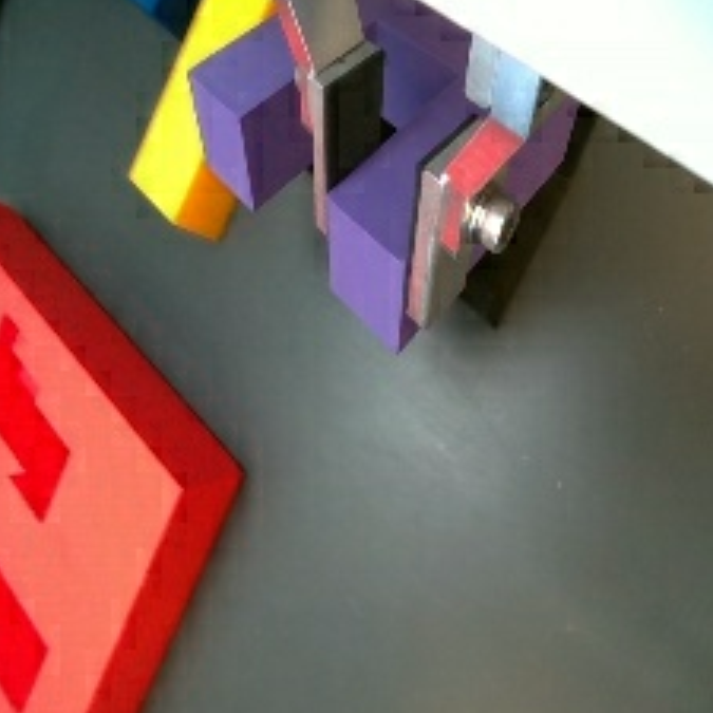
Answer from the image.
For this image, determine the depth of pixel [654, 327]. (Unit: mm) 205 millimetres
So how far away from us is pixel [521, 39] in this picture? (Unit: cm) 7.2 centimetres
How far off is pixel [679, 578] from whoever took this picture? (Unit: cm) 19.8 centimetres
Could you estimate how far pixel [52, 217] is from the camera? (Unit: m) 0.330 metres
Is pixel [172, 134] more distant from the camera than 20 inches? nope
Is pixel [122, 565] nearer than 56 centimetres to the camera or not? yep
